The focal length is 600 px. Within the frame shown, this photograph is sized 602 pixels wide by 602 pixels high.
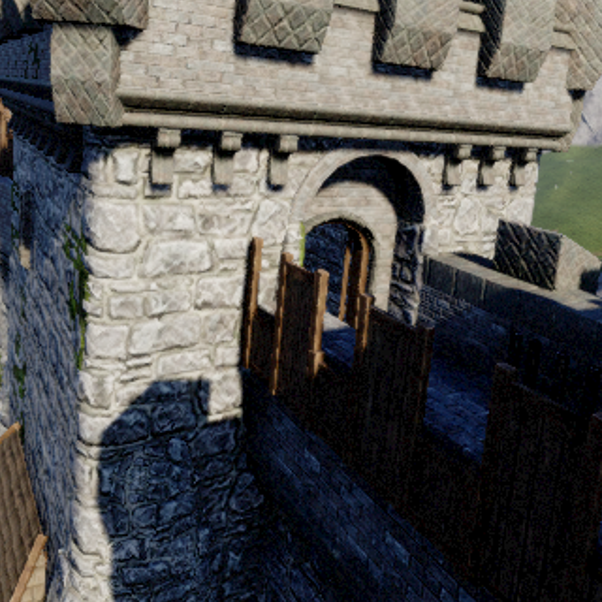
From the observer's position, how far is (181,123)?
826 cm

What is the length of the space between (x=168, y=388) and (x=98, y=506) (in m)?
2.08

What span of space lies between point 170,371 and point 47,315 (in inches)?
141

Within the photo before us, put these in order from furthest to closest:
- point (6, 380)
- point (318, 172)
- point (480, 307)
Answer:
1. point (6, 380)
2. point (480, 307)
3. point (318, 172)

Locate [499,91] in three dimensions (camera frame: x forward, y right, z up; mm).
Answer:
(11268, 3876, 4100)

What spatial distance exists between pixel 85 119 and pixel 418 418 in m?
5.59

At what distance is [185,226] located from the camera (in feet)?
30.5

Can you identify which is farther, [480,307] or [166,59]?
[480,307]

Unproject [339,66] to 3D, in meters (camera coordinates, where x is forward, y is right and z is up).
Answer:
(9.23, 0.63, 3.79)

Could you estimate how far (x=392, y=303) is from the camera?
1301cm

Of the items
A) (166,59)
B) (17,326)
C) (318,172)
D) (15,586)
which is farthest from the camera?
(17,326)

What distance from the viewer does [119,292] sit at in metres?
9.11

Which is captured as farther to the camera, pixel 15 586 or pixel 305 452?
pixel 15 586

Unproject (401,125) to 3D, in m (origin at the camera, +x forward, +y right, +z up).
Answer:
(10.36, 1.79, 3.15)

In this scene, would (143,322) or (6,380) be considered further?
(6,380)

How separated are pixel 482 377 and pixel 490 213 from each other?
12.3 feet

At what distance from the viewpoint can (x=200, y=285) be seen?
32.1 feet

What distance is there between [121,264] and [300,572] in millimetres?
5964

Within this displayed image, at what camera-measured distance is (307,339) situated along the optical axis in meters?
8.74

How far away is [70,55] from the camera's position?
7.34 metres

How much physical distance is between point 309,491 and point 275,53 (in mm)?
6529

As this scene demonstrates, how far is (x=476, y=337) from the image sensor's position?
11210 mm

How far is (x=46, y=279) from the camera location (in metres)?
12.1
